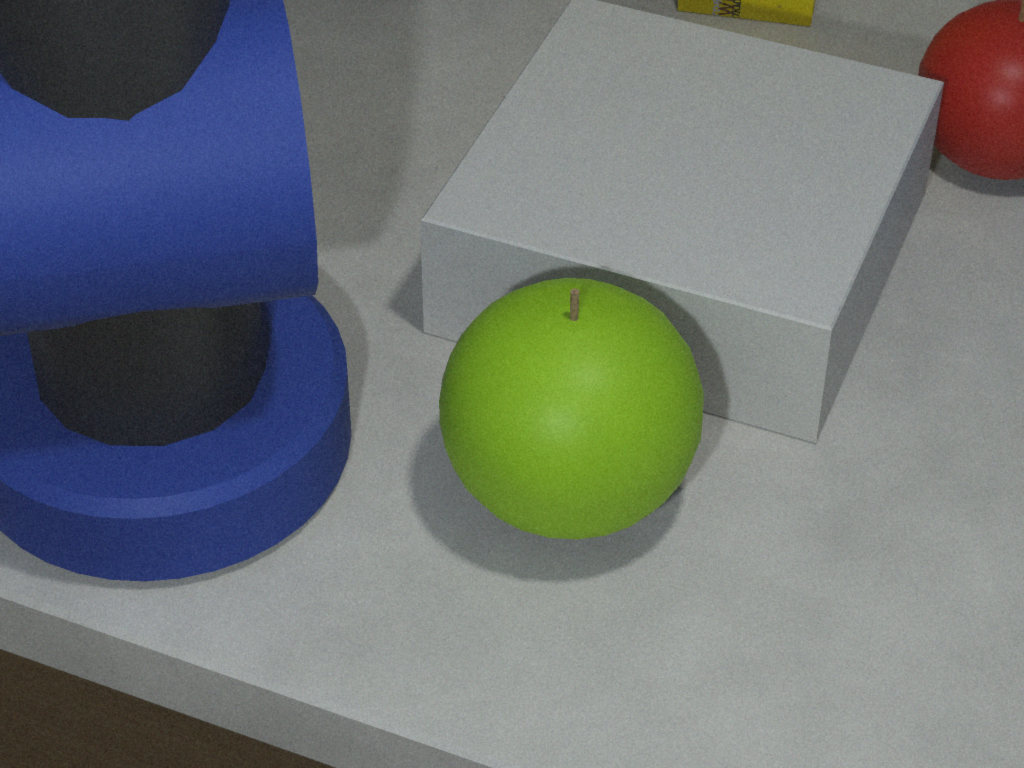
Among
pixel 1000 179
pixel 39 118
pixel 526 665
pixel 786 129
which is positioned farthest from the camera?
pixel 1000 179

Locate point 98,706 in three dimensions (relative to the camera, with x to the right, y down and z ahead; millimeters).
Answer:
(-313, 244, 1710)

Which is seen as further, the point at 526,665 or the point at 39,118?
the point at 526,665

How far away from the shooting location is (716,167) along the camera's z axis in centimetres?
72.6

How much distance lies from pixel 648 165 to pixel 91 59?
21.7cm

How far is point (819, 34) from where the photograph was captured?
0.863 metres

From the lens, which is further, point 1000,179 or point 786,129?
point 1000,179

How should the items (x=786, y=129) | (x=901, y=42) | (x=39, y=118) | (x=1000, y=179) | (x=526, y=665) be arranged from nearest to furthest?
(x=39, y=118) → (x=526, y=665) → (x=786, y=129) → (x=1000, y=179) → (x=901, y=42)

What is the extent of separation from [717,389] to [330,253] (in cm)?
14.9

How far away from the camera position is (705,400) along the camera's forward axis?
711 millimetres

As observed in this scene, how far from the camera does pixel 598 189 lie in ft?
2.353

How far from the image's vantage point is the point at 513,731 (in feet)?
2.050

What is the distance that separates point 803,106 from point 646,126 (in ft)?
0.176

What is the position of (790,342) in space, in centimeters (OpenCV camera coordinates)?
(8.4, -1.3, 68.1)

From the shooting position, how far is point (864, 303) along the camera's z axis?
28.44 inches

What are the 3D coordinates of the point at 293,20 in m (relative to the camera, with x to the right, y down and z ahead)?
(-0.084, -0.140, 0.868)

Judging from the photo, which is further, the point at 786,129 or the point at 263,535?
the point at 786,129

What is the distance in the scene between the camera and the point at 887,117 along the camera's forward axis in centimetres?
74.5

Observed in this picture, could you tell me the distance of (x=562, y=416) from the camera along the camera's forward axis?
2.057 ft

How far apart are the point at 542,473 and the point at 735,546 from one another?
76mm

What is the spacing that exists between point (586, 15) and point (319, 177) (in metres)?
0.110

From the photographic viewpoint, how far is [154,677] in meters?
0.657

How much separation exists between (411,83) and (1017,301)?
0.239 meters
